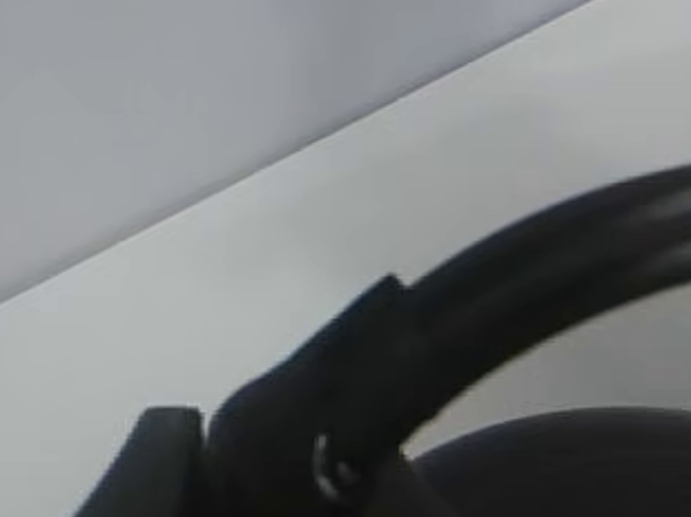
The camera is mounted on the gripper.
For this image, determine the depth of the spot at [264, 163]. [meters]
0.480 m.
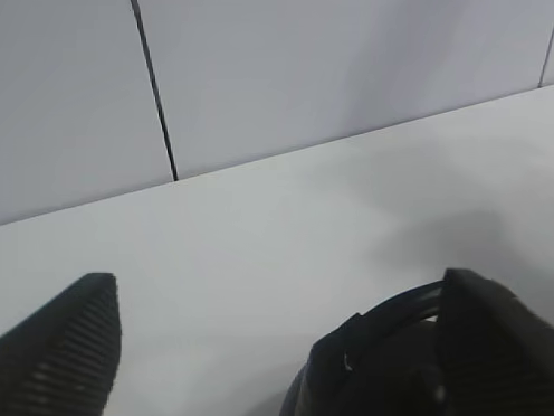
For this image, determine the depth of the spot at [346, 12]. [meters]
0.483 m.
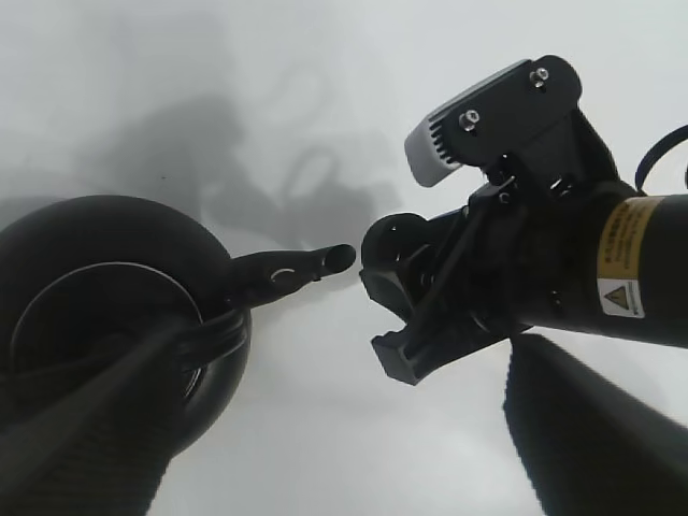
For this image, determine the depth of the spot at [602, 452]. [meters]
0.082 m.
